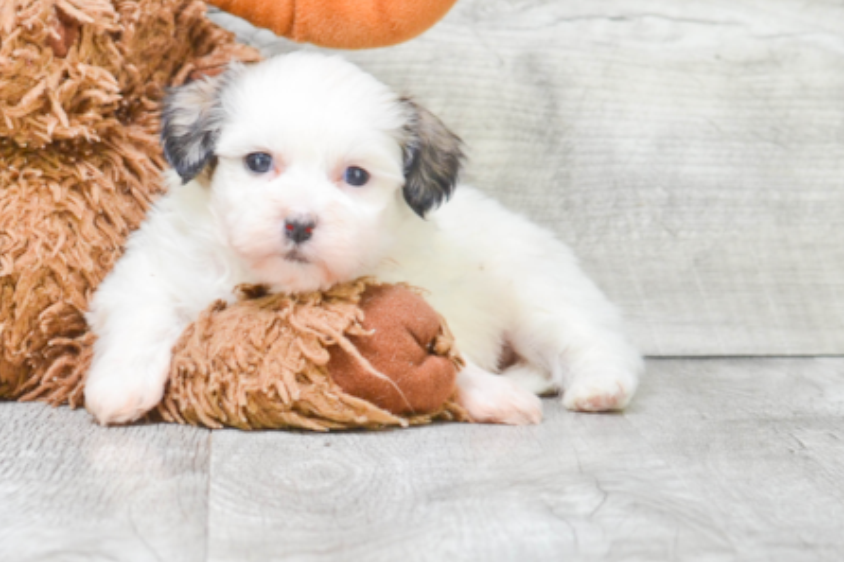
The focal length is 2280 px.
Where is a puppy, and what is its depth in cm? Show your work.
Position in the image: (341, 222)
Edge pixels: (167, 195), (617, 316)
Size in the image = √((617 - 167)² + (316 - 195)²) = 466 px
Actual size ≈ 18.2 cm
Distance = focal length · actual size / size in the image = 2280 · 18.2 / 466 = 89.0 cm
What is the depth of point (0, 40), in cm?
87.6
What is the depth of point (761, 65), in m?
1.051
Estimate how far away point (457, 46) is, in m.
1.042
